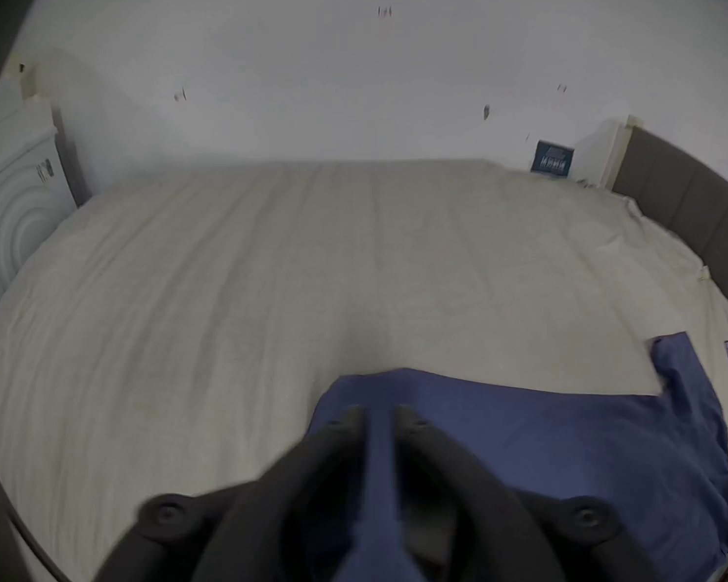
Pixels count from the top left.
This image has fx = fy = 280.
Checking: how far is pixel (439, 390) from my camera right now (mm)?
241 mm
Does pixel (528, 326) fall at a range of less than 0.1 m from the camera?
no
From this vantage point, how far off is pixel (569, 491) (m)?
0.16 m
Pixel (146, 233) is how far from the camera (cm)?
46 cm
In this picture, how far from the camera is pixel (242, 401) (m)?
0.24 m
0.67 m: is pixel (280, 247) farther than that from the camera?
no
